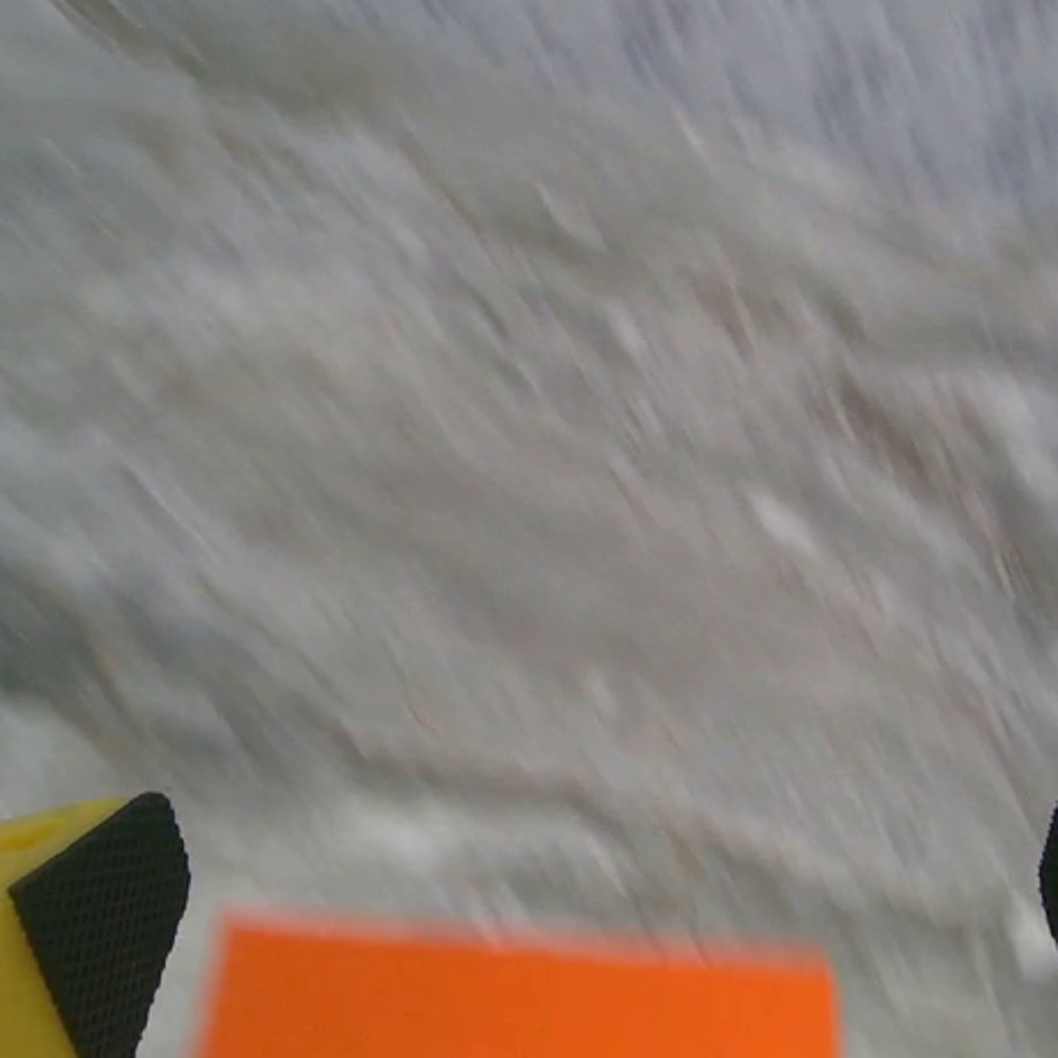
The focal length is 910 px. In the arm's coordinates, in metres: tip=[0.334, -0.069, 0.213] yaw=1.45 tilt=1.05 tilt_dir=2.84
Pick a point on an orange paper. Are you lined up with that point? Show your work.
Orange paper: pixel (304, 990)
Spot straight below the gripper: (402, 997)
Gap right in the picture ~ -0.027 m
Gap up in the picture ~ 0.001 m
Picture right, in the arm's axes = (cos(yaw), sin(yaw)) = (cos(1.45), sin(1.45)) = (0.121, 0.993)
Picture up, in the arm's axes = (-sin(yaw), cos(yaw)) = (-0.993, 0.121)
Move = gap right * picture right + gap up * picture up = -0.027 * (0.121, 0.993) + 0.001 * (-0.993, 0.121) = (-0.004, -0.027) m
Target = tip + move = (0.334, -0.069) + (-0.004, -0.027) = (0.330, -0.096) m
Distance to move = sqrt((-0.004)**2 + (-0.027)**2) = 0.027 m
Lined up (within 0.02 m)? 0.027 >= 0.02, so no
